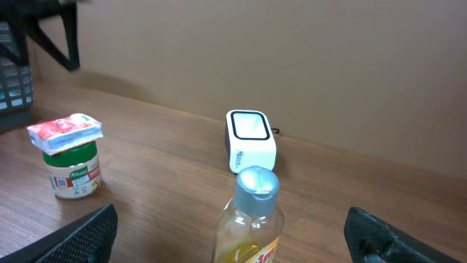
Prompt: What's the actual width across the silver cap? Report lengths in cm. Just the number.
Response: 2.9

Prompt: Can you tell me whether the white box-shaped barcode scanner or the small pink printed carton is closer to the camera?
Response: small pink printed carton

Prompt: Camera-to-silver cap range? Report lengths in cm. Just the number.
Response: 16.4

